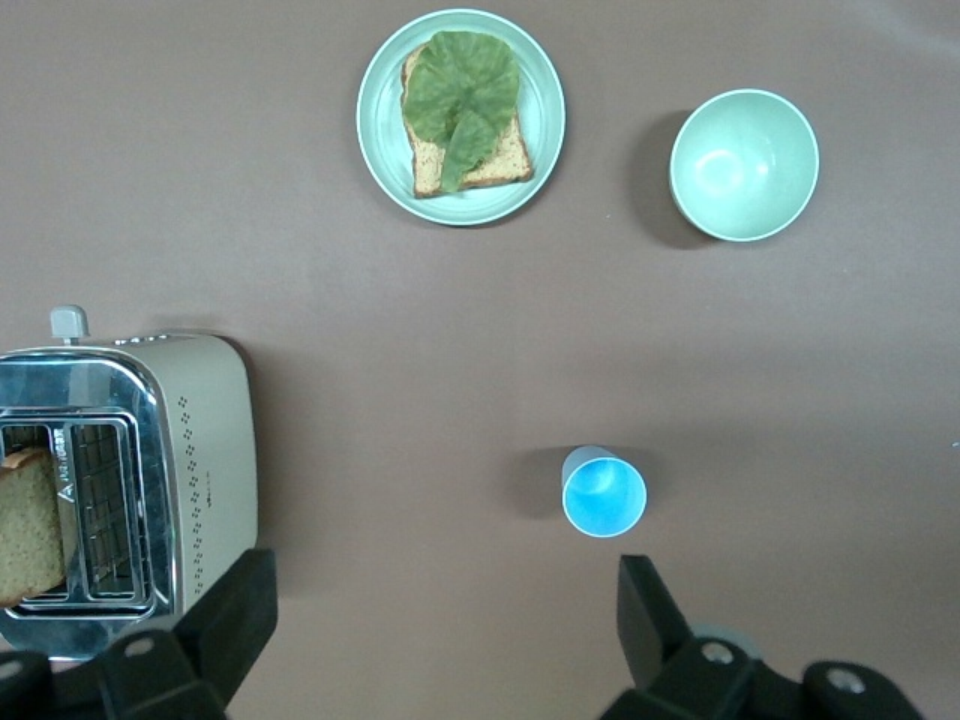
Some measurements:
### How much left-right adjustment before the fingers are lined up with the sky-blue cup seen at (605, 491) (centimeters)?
Right by 13.2 centimeters

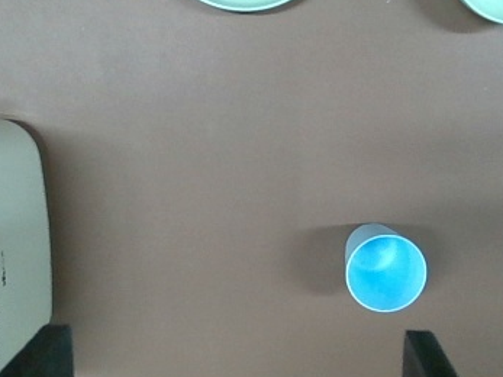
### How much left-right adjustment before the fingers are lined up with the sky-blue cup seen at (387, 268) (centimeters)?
Right by 12.9 centimeters

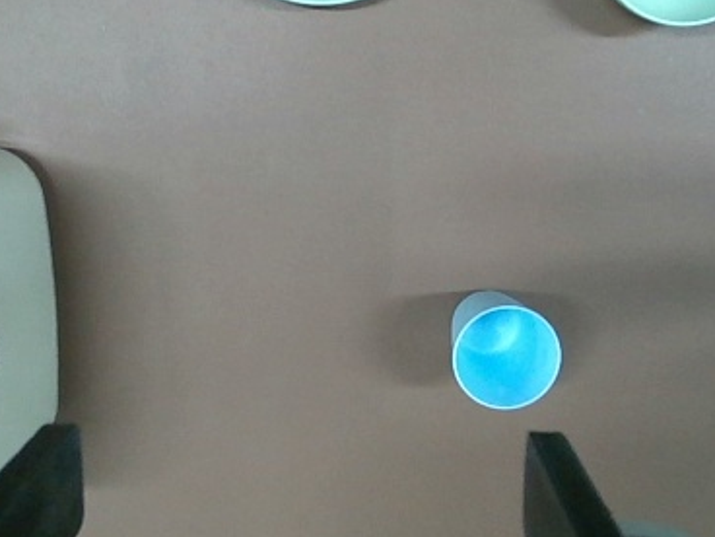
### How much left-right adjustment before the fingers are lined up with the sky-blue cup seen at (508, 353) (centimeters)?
Right by 13.1 centimeters

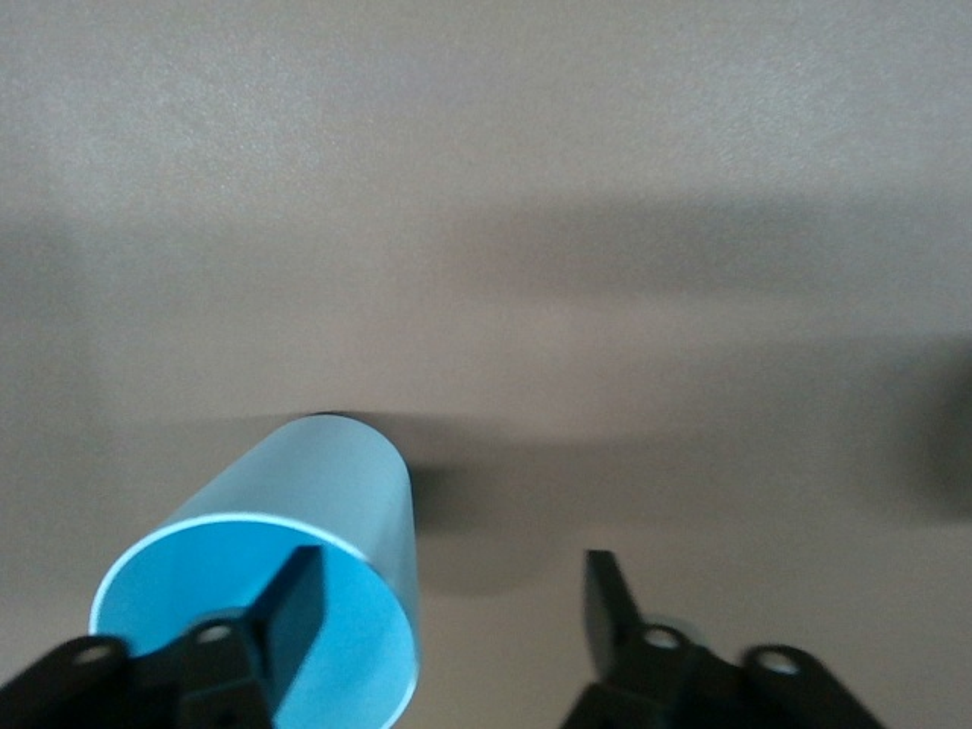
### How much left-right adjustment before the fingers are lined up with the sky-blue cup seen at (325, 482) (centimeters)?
Left by 3.3 centimeters

